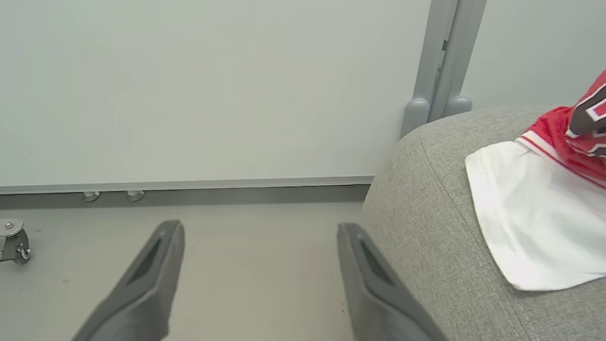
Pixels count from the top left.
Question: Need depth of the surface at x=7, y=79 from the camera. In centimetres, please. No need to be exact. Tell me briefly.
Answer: The estimated depth of the surface at x=7, y=79 from the camera is 58cm.

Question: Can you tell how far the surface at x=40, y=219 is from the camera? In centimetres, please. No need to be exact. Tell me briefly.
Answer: Looking through the camera, the surface at x=40, y=219 is about 75cm away.

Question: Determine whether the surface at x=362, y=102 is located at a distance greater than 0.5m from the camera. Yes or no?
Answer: Yes

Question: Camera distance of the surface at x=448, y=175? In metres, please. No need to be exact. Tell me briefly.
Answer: The camera sees the surface at x=448, y=175 at a depth of 0.35m.

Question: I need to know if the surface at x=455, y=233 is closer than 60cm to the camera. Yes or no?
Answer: Yes

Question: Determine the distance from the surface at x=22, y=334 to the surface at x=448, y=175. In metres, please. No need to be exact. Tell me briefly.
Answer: The Euclidean distance from the surface at x=22, y=334 to the surface at x=448, y=175 measures 0.63m.

